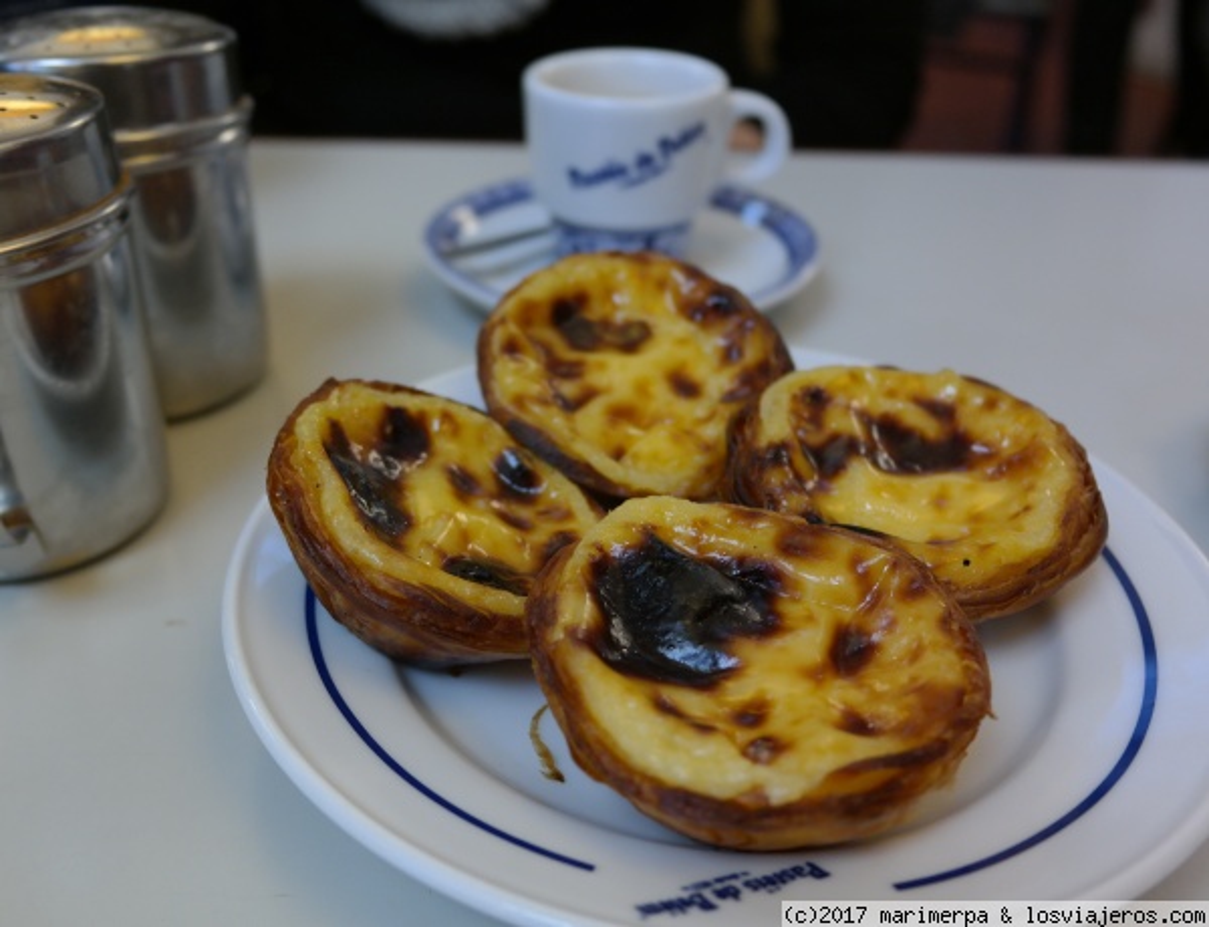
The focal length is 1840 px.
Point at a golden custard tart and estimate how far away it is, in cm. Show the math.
Position in the image: (756, 672)
Endpoints: (526, 611), (978, 728)
Size in pixels = sqrt((978 - 526)**2 + (728 - 611)**2) = 467 px
Actual size ~ 8.6 cm
Depth = focal length * actual size / size in pixels = 1840 * 8.6 / 467 = 33.9 cm
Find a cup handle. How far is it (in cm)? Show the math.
Position in the image: (770, 136)
Endpoints: (760, 93), (760, 180)
Size in pixels = 180 - 93 = 87 px
Actual size ~ 2.6 cm
Depth = focal length * actual size / size in pixels = 1840 * 2.6 / 87 = 55.0 cm
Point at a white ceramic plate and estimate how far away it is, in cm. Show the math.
Position in the image: (714, 244)
Endpoints: (424, 240), (815, 248)
Size in pixels = sqrt((815 - 424)**2 + (248 - 240)**2) = 391 px
Actual size ~ 11.6 cm
Depth = focal length * actual size / size in pixels = 1840 * 11.6 / 391 = 54.6 cm
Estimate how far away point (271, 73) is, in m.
0.714
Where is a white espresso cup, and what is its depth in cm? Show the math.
Position in the image: (639, 144)
Endpoints: (528, 152), (790, 136)
Size in pixels = sqrt((790 - 528)**2 + (152 - 136)**2) = 262 px
Actual size ~ 7.3 cm
Depth = focal length * actual size / size in pixels = 1840 * 7.3 / 262 = 51.3 cm
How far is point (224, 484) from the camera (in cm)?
44.2
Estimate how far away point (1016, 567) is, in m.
0.366
